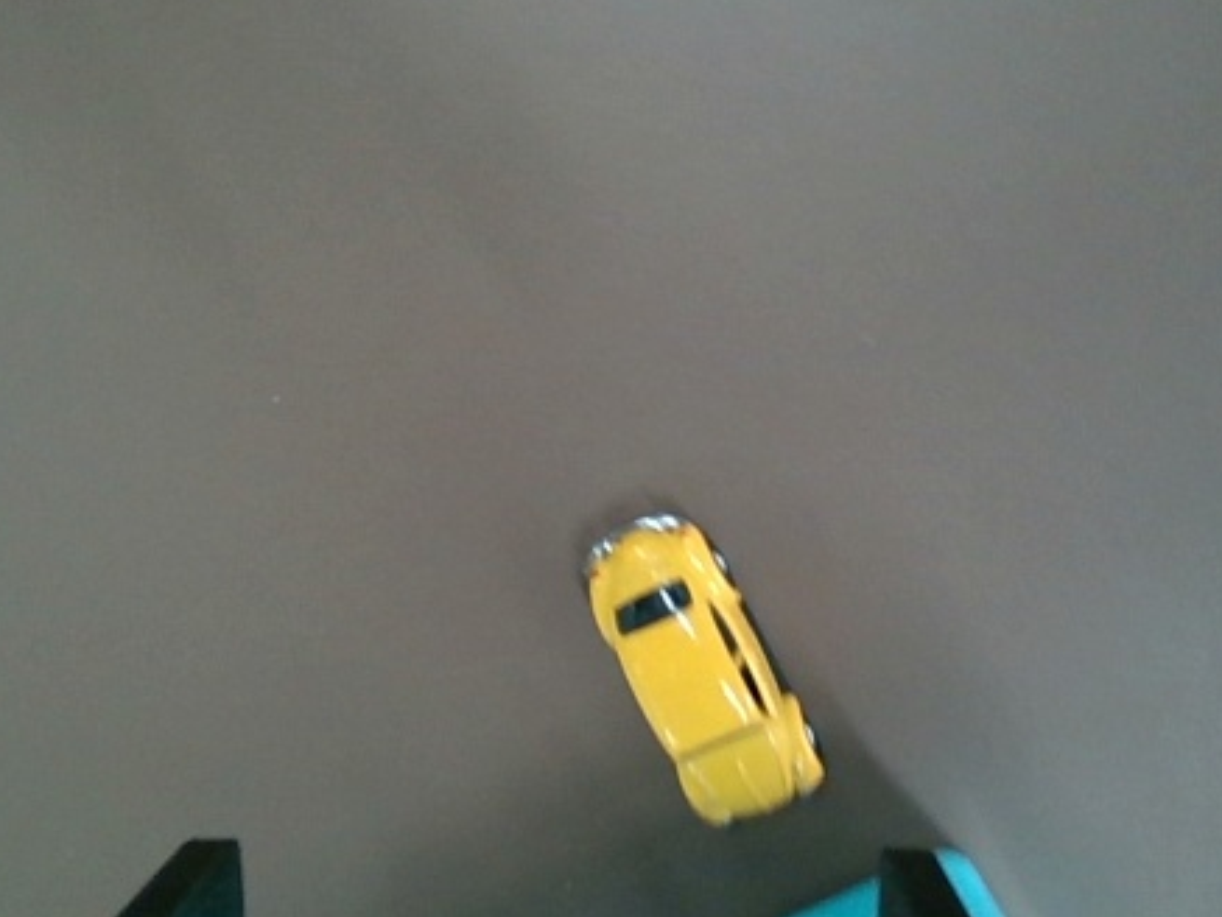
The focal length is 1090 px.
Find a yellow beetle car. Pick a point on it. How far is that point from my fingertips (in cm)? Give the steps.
Where the fingertips would meet: pixel (570, 870), depth ≈ 16.4 cm
Yellow beetle car: pixel (669, 610), depth ≈ 34.3 cm
Ahead = object depth - fingertip depth = 34.3 - 16.4 = 17.9 cm
Right of the fingertips ≈ 2.0 cm
Down from the fingertips ≈ -1.7 cm
Distance = √(ahead² + right² + down²) = √(17.9² + 2.0² + (-1.7)²) = 18.1 cm
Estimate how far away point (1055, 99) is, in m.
0.327
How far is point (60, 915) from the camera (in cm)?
43.6
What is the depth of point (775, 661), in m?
0.376
